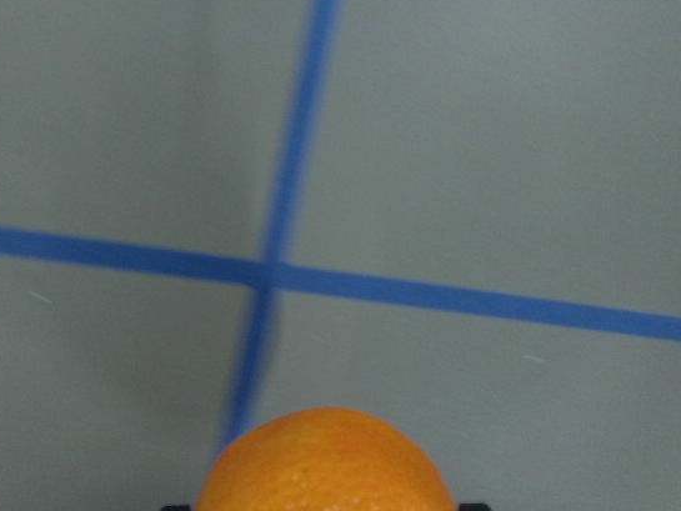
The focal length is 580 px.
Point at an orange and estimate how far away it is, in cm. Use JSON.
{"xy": [329, 457], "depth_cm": 14.0}
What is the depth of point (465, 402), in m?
0.232
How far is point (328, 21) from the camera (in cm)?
22.1
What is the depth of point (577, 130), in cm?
23.5
